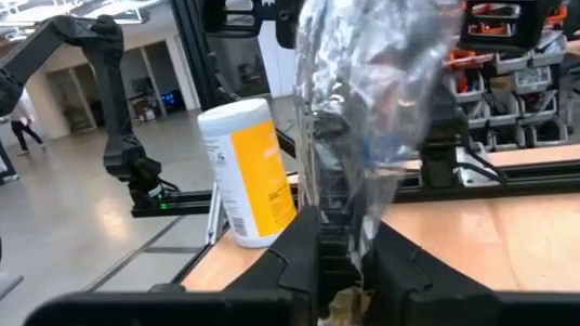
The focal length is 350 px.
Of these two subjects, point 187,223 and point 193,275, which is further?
point 187,223

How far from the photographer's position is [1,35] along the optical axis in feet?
15.107

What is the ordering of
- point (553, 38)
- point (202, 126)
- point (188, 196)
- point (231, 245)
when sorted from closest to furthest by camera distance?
1. point (202, 126)
2. point (231, 245)
3. point (188, 196)
4. point (553, 38)

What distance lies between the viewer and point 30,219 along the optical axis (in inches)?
144.68

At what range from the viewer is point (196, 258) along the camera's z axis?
55.4 cm

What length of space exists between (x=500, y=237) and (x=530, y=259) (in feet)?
0.158

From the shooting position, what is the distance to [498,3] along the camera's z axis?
0.160m

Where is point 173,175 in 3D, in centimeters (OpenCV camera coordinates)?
(-113.5, 12.7, 344.2)

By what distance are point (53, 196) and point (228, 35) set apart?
16.087 ft

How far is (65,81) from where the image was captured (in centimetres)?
461.5

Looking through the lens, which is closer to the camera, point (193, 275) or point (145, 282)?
point (193, 275)

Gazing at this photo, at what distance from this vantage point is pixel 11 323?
6.705ft

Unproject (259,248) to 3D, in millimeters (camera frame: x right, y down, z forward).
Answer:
(-47, 130, 536)

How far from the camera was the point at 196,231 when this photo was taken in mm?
2610

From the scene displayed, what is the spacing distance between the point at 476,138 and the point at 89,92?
185.30 inches

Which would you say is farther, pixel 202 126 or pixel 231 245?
pixel 231 245

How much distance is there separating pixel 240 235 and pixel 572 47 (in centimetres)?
204.6

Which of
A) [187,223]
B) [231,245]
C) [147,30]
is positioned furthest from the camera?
[147,30]

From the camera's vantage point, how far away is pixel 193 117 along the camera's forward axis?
521.8 cm

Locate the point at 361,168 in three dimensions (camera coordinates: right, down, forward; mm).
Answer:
(16, 1, 76)

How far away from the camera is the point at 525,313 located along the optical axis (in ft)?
0.113

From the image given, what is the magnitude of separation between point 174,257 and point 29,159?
414.6 centimetres

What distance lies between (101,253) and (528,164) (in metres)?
2.790
